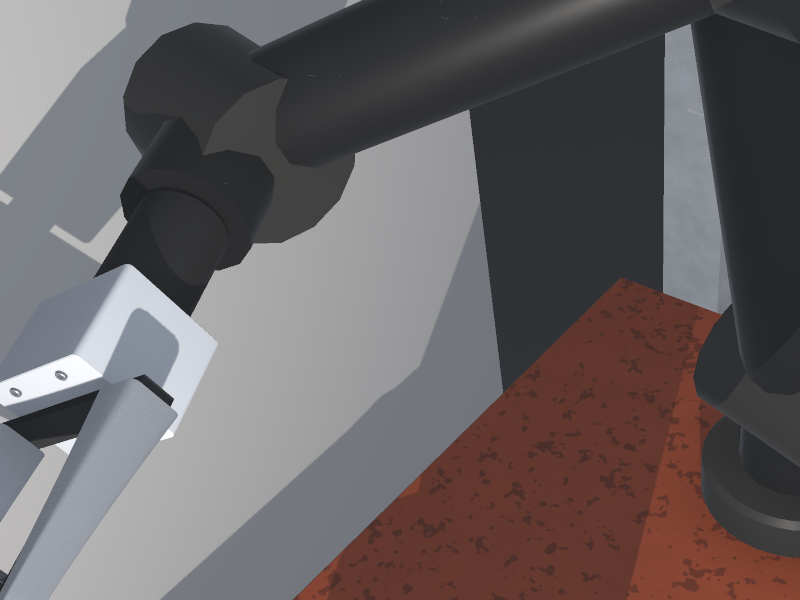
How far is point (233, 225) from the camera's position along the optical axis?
520mm

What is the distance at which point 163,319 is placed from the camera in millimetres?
458

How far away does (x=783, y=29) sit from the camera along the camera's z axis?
42.7 cm

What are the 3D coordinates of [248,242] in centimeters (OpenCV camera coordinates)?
(-7.3, -2.8, 52.6)

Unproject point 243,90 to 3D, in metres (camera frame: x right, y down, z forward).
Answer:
(-0.074, -0.099, 0.511)

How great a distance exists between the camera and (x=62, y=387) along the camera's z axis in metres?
0.442

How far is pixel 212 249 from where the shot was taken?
0.508 m

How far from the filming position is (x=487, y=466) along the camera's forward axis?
794 mm

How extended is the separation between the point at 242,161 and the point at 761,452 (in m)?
0.380

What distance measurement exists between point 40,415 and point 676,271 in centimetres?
163.7

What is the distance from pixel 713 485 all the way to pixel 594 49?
35.0 centimetres

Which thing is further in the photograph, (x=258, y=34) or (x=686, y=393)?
(x=686, y=393)

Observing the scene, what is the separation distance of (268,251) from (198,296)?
335 mm

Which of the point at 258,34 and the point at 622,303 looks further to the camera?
the point at 622,303

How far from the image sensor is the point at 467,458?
803mm

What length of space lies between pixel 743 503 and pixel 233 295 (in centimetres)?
39.1

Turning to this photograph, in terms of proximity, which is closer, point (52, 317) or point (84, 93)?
point (52, 317)

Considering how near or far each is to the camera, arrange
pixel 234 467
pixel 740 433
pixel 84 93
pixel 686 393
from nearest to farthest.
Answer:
pixel 84 93 → pixel 740 433 → pixel 686 393 → pixel 234 467

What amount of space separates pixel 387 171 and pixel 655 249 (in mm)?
1339

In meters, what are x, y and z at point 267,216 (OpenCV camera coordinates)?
(-0.067, -0.042, 0.549)

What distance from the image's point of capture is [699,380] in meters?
0.686

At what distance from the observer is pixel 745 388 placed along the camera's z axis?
65.5cm

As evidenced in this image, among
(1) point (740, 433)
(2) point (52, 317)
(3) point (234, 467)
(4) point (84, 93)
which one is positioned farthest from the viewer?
(3) point (234, 467)
